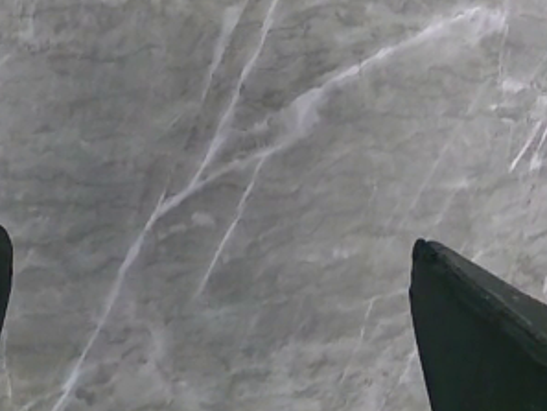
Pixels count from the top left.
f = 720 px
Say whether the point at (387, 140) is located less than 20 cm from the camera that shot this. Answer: no
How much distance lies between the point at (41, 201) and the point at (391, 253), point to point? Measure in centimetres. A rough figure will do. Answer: about 14 cm
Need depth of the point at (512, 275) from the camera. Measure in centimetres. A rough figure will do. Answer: about 33 cm
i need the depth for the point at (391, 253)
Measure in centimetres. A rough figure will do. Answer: about 30 cm
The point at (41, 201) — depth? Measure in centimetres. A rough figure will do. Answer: about 24 cm
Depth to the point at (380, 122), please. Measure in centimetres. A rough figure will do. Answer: about 28 cm
